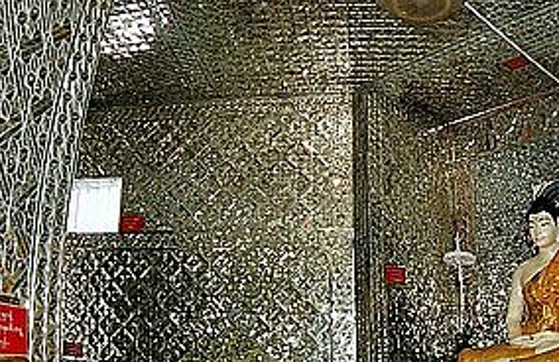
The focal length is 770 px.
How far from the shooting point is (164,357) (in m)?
5.81

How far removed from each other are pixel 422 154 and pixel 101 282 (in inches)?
106

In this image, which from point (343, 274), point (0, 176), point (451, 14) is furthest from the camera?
point (343, 274)

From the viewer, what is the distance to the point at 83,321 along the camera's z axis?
625 cm

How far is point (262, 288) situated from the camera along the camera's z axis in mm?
5618

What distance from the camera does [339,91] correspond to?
5.67m

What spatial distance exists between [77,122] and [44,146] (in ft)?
0.57

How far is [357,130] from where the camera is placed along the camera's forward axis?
18.3 ft

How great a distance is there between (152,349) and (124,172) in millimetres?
1396

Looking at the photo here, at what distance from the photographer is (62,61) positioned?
2561mm

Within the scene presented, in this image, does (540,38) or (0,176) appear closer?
(0,176)

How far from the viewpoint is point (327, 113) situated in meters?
5.69

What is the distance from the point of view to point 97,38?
2.69 metres

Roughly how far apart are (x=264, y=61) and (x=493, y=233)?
86.8 inches

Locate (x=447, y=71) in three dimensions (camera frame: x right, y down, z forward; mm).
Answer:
(1186, -773, 5380)

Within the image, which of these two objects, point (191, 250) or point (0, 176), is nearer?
point (0, 176)

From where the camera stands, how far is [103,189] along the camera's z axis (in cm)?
638

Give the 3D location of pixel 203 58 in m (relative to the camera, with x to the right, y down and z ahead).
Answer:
(-0.50, -0.83, 5.44)

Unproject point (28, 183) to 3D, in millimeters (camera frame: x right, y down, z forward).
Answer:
(-750, 13, 2489)

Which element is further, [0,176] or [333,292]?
[333,292]

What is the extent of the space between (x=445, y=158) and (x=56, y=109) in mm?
4134

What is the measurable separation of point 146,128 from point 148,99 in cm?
23

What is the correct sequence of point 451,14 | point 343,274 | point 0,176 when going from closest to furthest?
point 0,176 → point 451,14 → point 343,274
